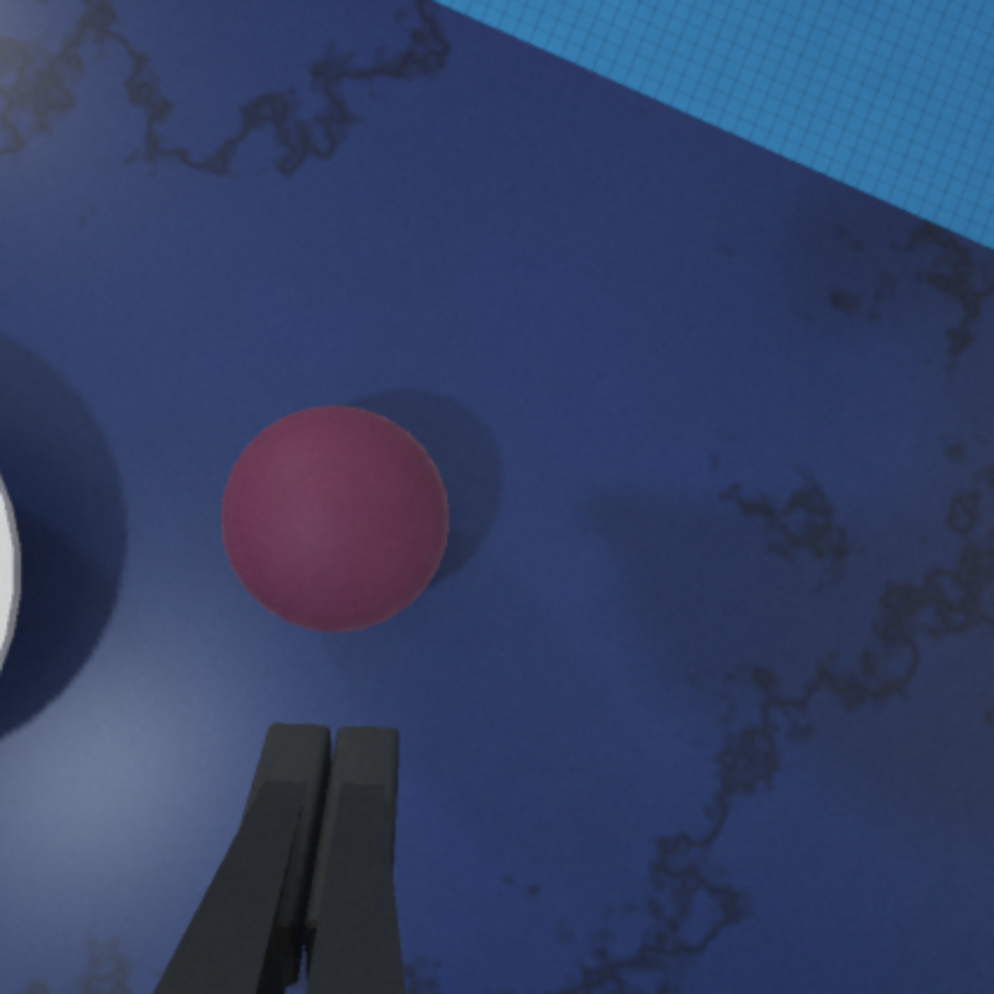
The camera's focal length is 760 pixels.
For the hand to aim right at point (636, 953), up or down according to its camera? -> down
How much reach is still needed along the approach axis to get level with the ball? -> 9.4 cm
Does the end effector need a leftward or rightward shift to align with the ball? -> left
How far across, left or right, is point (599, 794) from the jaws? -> 7.2 cm to the right
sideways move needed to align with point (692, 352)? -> 10.6 cm to the right
